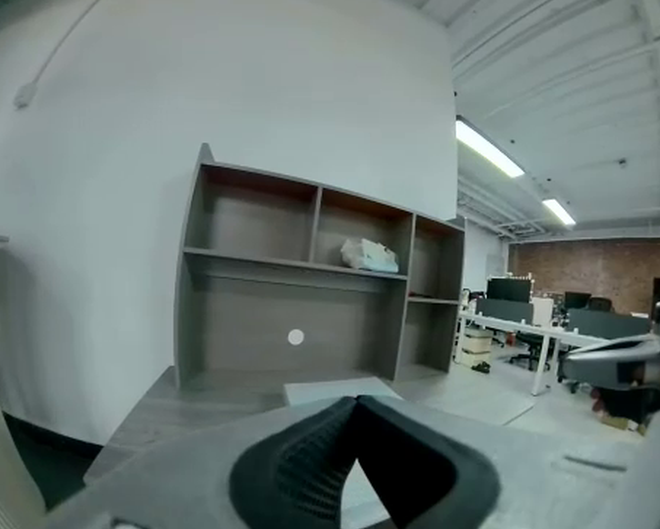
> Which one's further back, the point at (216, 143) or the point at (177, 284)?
The point at (216, 143).
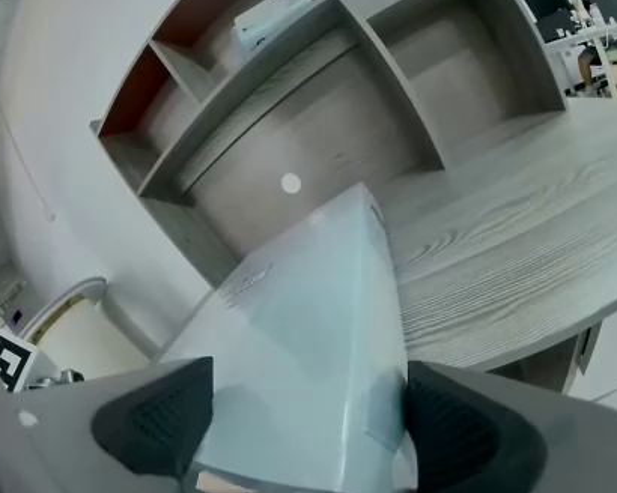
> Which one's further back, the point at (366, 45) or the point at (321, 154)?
The point at (321, 154).
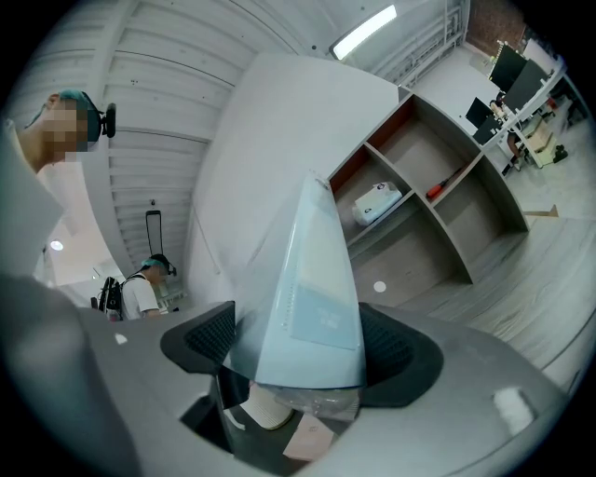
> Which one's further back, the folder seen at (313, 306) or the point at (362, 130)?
The point at (362, 130).
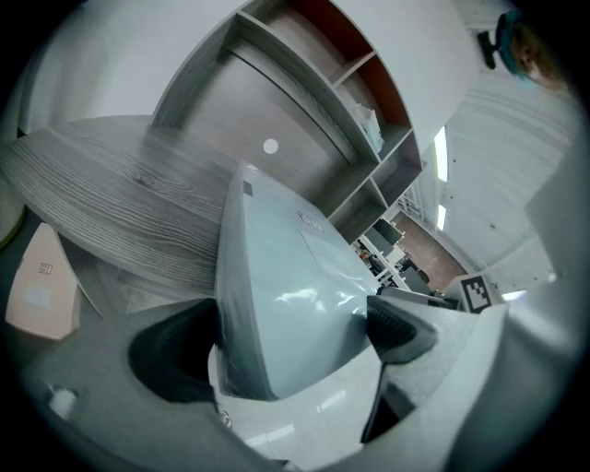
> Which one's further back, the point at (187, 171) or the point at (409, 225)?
The point at (409, 225).
